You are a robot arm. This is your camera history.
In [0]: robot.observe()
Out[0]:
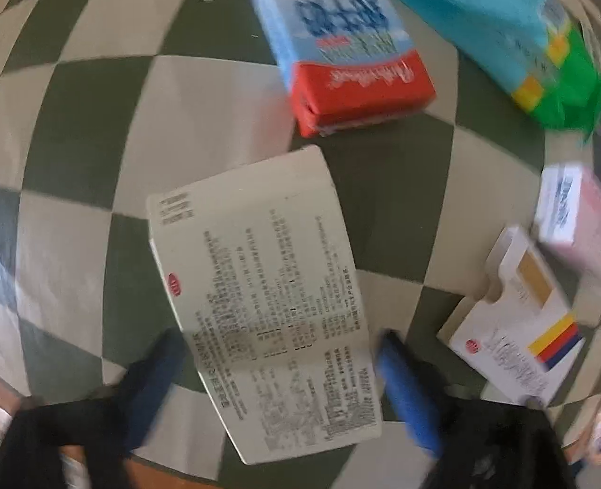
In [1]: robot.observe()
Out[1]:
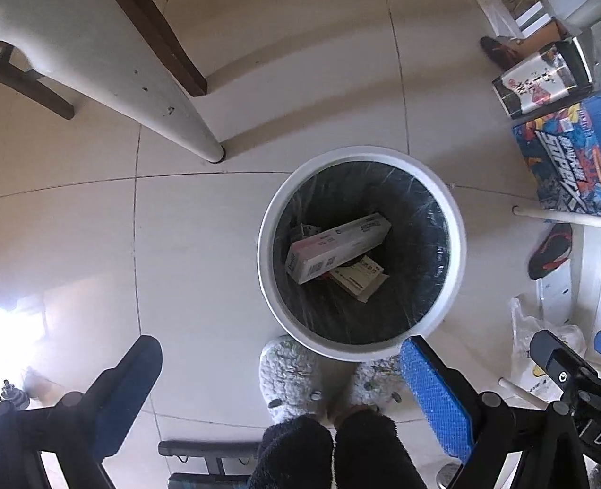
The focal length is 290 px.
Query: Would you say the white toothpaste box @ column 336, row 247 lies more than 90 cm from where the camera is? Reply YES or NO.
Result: NO.
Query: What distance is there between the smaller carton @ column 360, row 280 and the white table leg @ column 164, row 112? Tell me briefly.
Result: 37.5 cm or so.
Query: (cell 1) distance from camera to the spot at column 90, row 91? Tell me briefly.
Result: The spot at column 90, row 91 sits about 16.0 cm away.
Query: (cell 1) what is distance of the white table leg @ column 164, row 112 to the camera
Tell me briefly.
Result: Its depth is about 25.7 cm.
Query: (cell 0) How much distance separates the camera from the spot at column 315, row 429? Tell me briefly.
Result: Its depth is about 9.8 cm.
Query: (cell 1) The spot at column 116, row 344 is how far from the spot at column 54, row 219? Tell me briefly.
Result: Just about 36.5 cm.
